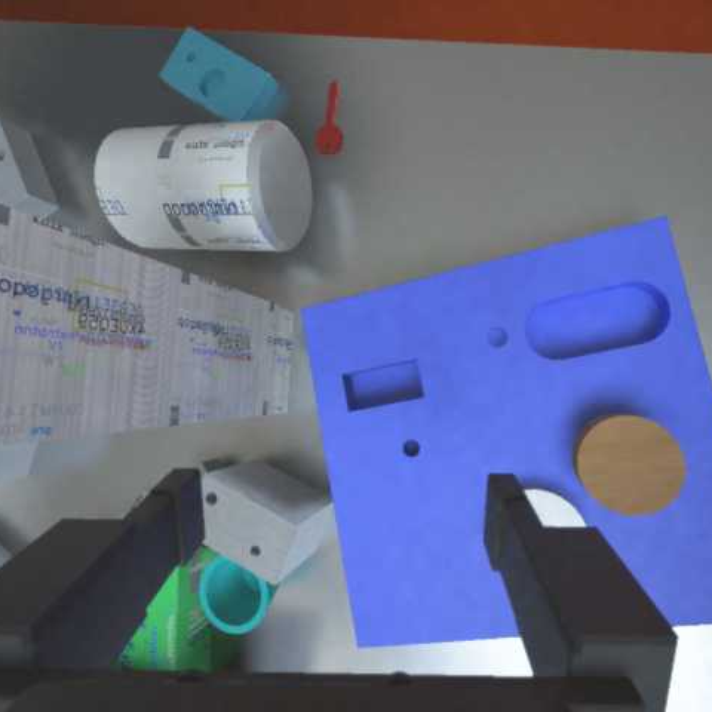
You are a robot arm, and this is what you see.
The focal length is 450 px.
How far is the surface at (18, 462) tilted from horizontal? roughly 90°
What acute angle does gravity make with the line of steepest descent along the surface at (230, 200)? roughly 56°
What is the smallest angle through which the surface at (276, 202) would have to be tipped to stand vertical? roughly 0°
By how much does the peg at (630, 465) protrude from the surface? roughly 1.9cm
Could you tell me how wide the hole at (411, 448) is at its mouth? roughly 1.0cm
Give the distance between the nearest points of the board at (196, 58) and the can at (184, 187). roughly 2.5cm
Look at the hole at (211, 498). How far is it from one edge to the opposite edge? roughly 0.7cm
